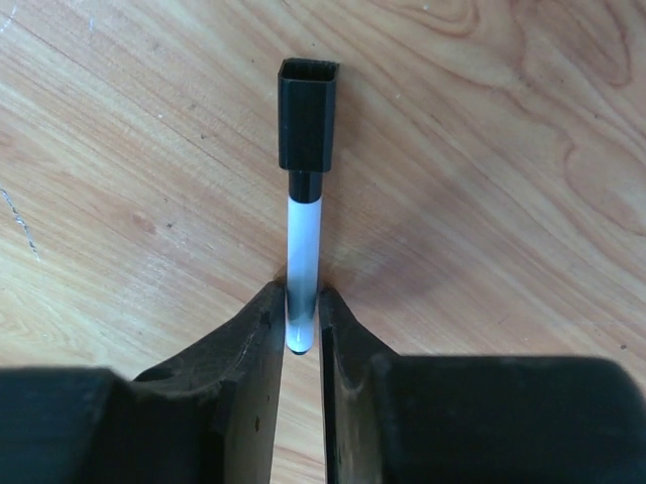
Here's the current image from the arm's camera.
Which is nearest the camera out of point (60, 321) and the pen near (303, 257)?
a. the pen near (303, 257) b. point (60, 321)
a
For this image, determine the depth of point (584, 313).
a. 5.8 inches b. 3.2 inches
a
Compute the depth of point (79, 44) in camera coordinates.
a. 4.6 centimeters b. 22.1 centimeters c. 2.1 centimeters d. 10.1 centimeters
d
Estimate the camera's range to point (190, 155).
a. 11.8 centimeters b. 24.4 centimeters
a
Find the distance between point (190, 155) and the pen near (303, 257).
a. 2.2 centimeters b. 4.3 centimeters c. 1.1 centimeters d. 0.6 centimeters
b
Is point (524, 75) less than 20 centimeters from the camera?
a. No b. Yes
b
